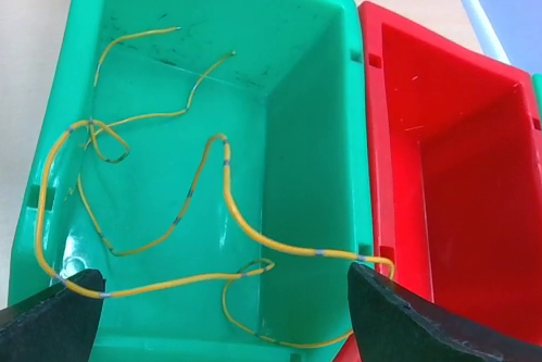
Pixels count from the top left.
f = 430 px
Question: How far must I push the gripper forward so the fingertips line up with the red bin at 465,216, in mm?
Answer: 83

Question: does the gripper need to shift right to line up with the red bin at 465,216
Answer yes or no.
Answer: yes

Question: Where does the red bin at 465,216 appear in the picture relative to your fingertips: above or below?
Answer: above

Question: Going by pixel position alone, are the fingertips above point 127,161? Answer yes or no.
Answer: no

